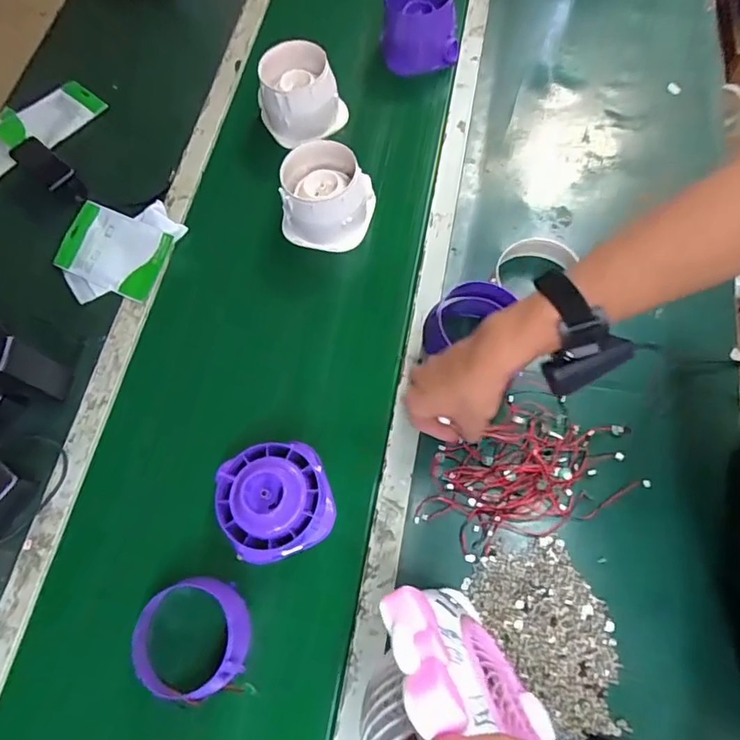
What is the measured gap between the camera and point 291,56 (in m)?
0.825

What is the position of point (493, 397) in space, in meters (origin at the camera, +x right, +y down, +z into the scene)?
(0.101, 0.023, 0.425)

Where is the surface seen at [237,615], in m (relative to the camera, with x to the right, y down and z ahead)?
(-0.152, 0.284, 0.600)

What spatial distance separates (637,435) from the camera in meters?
0.656

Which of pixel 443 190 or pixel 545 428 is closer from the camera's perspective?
pixel 545 428

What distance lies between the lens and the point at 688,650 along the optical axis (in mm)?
576

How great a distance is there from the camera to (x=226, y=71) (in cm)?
94.3

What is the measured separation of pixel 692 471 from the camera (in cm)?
64.0

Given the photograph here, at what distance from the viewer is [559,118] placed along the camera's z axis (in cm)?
85.4

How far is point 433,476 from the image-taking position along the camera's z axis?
649 mm

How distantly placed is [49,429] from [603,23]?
111.7 centimetres

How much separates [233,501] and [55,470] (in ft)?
0.860

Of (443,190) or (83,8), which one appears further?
(83,8)

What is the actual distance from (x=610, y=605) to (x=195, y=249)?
788 mm

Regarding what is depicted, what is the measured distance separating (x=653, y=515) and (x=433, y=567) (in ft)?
0.888

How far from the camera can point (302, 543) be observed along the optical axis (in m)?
0.648

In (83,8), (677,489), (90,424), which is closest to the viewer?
(677,489)

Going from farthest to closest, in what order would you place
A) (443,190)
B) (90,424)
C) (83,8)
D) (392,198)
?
1. (83,8)
2. (392,198)
3. (443,190)
4. (90,424)

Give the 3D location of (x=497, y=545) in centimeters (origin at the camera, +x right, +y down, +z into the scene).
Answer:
(15.2, 20.9, 61.8)

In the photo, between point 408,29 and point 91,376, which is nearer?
point 91,376

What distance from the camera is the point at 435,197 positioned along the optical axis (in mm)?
807

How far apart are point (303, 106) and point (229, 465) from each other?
580mm

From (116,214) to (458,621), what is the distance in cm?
75.0
